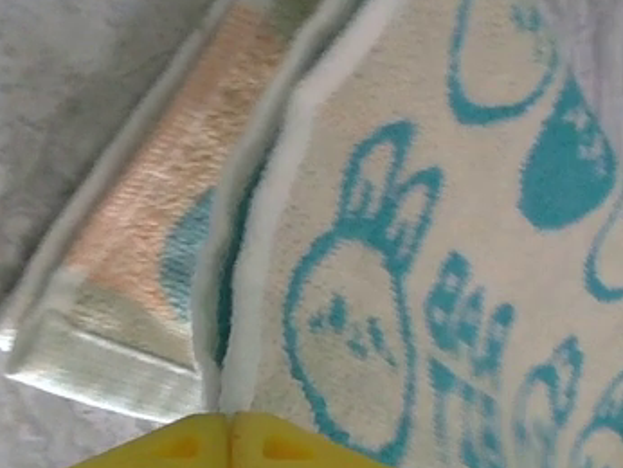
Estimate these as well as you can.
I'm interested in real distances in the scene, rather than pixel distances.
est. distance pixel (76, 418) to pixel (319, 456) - 4.0 inches.
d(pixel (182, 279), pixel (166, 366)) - 0.9 inches.
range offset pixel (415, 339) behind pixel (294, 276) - 1.7 inches.
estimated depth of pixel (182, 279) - 6.1 inches.
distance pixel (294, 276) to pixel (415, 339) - 2.1 inches.
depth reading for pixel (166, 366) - 6.4 inches.
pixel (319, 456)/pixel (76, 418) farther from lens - Pixel (76, 418).
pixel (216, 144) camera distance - 5.6 inches.
